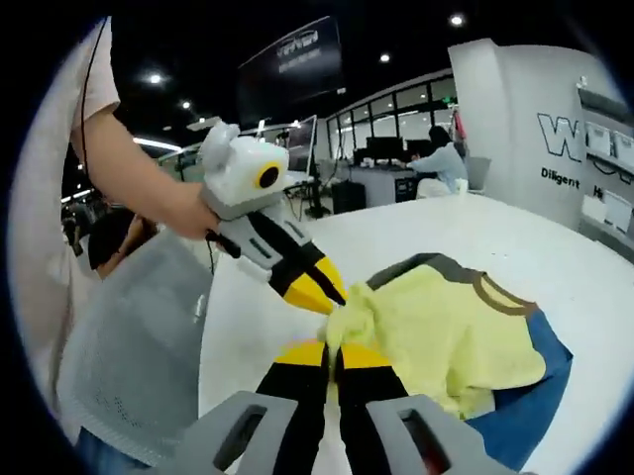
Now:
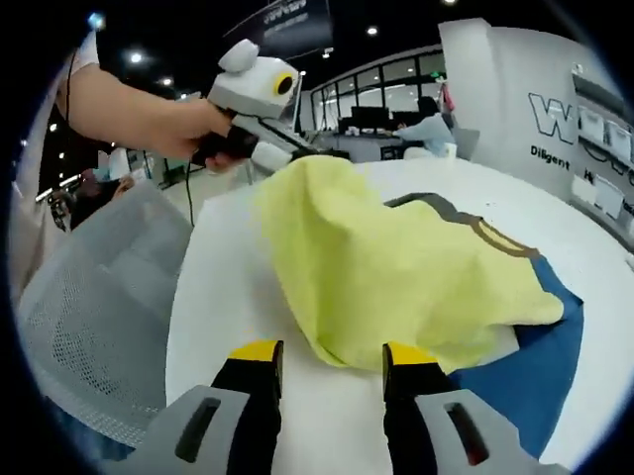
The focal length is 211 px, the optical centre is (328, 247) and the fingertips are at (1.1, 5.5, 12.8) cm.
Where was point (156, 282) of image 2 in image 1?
[176, 322]
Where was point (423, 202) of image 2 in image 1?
[427, 266]
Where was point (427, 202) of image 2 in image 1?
[431, 265]
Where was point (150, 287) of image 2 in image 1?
[171, 326]
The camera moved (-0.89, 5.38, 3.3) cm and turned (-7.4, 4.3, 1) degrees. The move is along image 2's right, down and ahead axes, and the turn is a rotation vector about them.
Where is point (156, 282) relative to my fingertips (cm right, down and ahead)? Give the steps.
Match in image 1: (176, 322)
Lens distortion: too large to triangulate
Depth by eye ≈ 20.4 cm
Right of the camera ≈ -22.7 cm
Down from the camera ≈ 4.5 cm
From the fingertips = (right, down, depth) - fingertips = (-22.7, 4.5, 20.4) - (1.1, 5.5, 12.8) = (-23.8, -1.0, 7.6) cm
Would the fingertips close on that exact spot? no
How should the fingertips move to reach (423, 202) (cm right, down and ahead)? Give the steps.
Match in image 1: (427, 266)
Lens distortion: too large to triangulate
Depth by eye ≈ 29.1 cm
Right of the camera ≈ 14.4 cm
Down from the camera ≈ -6.9 cm
From the fingertips = (right, down, depth) - fingertips = (14.4, -6.9, 29.1) - (1.1, 5.5, 12.8) = (13.3, -12.4, 16.3) cm
Would the fingertips close on that exact spot? no
